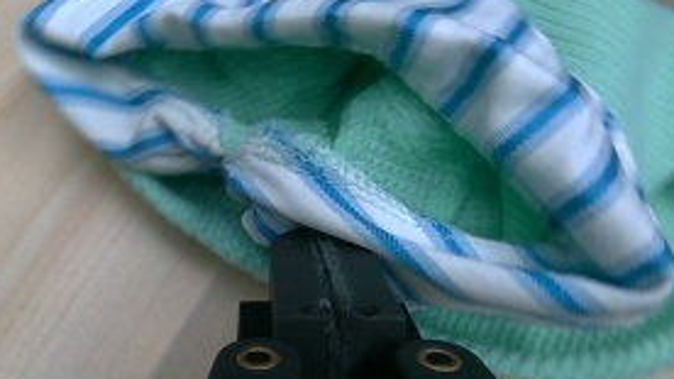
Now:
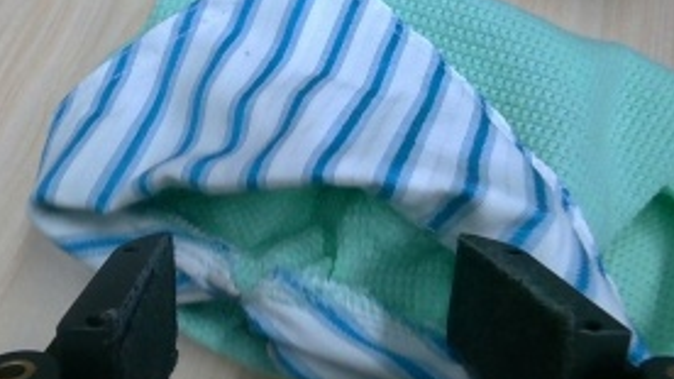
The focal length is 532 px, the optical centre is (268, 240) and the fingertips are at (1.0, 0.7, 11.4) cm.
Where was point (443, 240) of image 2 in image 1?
[459, 126]
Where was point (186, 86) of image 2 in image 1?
out of view
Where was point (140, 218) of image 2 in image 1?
[134, 79]
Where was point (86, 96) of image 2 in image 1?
out of view
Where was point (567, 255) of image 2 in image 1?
[594, 148]
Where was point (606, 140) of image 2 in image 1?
[649, 87]
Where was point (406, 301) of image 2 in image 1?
[411, 196]
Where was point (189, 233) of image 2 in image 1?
[183, 96]
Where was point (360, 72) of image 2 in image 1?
out of view
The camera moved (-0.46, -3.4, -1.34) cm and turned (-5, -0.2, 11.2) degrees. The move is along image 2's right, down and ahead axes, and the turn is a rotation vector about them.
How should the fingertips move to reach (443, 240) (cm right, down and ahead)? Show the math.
Match in image 1: (459, 126)
Lens distortion: small
Without the rotation = (459, 126) rotated by (5, 0.2, -11.2) degrees = (435, 40)
Disparity in y = 40 - 240 = -200 px
Pixels from centre = 40 - 240 = -200 px
Depth = (focal length · move down - pixels from centre · move ahead) / disparity = (532 · (-3.4) - (-200) · (-1.34)) / (-200) = (-1808.8 - 268) / (-200) = -2076.8 / (-200) = 10.4 cm
Right of the camera = (x - centre x) · depth / focal length = (443 - 268) · 10.4 / 532 = 3.4 cm
Down from the camera = (y - centre y) · depth / focal length = (240 - 240) · 10.4 / 532 = 0.0 cm
Offset = (right, down, depth) - fingertips = (3.4, 0.0, 10.4) - (1.0, 0.7, 11.4) = (2.4, -0.7, -1.0) cm
Between the fingers? maybe
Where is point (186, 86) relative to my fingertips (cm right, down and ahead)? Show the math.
Match in image 1: out of view, so can't triangulate
Depth ≈ 11.7 cm
Right of the camera = (x - centre x) · depth / focal length = (186 - 268) · 11.7 / 532 = -1.8 cm
Down from the camera = (y - centre y) · depth / focal length = (86 - 240) · 11.7 / 532 = -3.4 cm
Offset = (right, down, depth) - fingertips = (-1.8, -3.4, 11.7) - (1.0, 0.7, 11.4) = (-2.8, -4.1, 0.3) cm
Between the fingers? no
